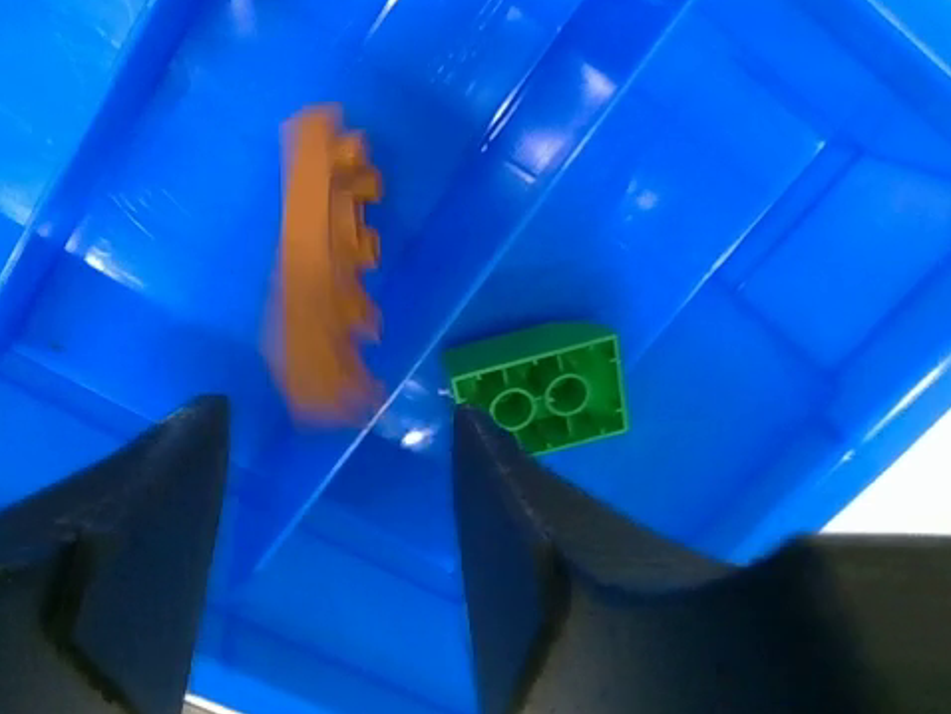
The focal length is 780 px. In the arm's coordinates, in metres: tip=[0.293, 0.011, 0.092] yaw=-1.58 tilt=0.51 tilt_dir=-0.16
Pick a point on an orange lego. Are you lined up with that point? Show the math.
Orange lego: at (323, 309)
Where the gripper would land: (328, 357)
Offset right in the picture ≈ -0.001 m
Offset up in the picture ≈ 0.011 m
Picture right, in the arm's axes = (cos(yaw), sin(yaw)) = (cos(-1.58), sin(-1.58)) = (-0.009, -1.000)
Picture up, in the arm's axes = (-sin(yaw), cos(yaw)) = (1.000, -0.009)
Move = offset right × picture right + offset up × picture up = -0.001 × (-0.009, -1.000) + 0.011 × (1.000, -0.009) = (0.011, 0.001) m
New position = tip + move = (0.293, 0.011) + (0.011, 0.001) = (0.304, 0.012) m
Distance to move = √(0.011² + 0.001²) = 0.011 m
Lined up (within 0.02 m)? 0.011 < 0.02, so yes
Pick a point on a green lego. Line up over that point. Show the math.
Green lego: at (550, 382)
Where the gripper would land: (328, 357)
Offset right in the picture ≈ 0.062 m
Offset up in the picture ≈ -0.021 m
Picture right, in the arm's axes = (cos(yaw), sin(yaw)) = (cos(-1.58), sin(-1.58)) = (-0.009, -1.000)
Picture up, in the arm's axes = (-sin(yaw), cos(yaw)) = (1.000, -0.009)
Move = offset right × picture right + offset up × picture up = 0.062 × (-0.009, -1.000) + (-0.021) × (1.000, -0.009) = (-0.022, -0.062) m
New position = tip + move = (0.293, 0.011) + (-0.022, -0.062) = (0.271, -0.051) m
Distance to move = √((-0.022)² + (-0.062)²) = 0.066 m
Lined up already (within 0.02 m)? 0.066 ≥ 0.02, so no
